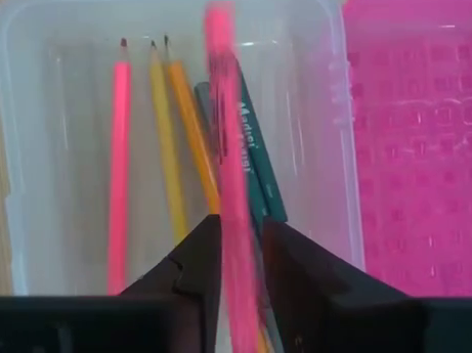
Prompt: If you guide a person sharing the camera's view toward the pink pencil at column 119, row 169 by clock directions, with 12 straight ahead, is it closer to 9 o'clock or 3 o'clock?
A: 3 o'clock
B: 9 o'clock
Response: B

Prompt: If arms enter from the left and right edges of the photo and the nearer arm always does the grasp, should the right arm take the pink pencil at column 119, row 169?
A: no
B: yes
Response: A

